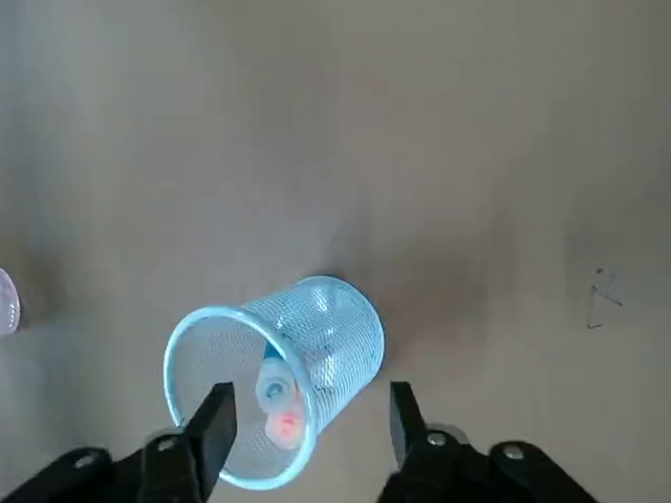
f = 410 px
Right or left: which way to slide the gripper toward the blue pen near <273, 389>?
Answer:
left
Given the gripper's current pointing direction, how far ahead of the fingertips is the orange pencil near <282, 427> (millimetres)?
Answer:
~31 millimetres
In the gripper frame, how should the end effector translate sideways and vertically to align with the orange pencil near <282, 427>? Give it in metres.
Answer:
0.017 metres to the left; 0.031 metres down
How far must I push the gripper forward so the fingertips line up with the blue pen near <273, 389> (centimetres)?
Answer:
~3.1 centimetres
